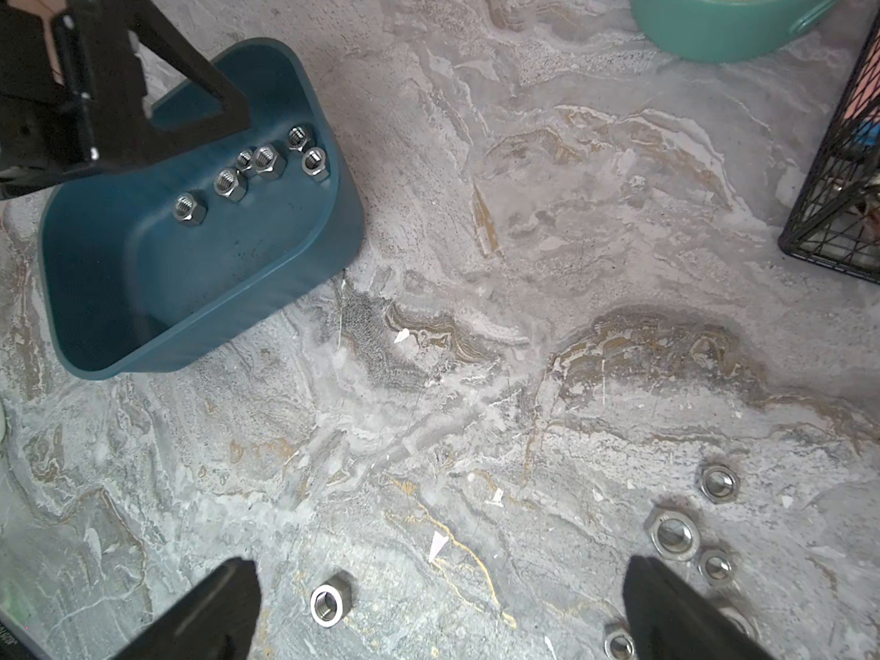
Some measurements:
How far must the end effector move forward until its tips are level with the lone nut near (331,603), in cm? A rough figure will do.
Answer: The lone nut near (331,603): 11 centimeters.
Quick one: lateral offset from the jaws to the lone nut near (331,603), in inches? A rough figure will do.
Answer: For the lone nut near (331,603): 3 inches left.
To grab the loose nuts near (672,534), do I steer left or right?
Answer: From what I can see, right.
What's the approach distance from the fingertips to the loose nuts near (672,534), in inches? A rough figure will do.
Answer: It's 4 inches.
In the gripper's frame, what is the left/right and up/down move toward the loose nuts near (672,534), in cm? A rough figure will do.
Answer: Go 13 centimeters right and 10 centimeters down.
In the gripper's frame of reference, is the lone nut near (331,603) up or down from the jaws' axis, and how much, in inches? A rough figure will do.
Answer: Move the gripper 7 inches down.
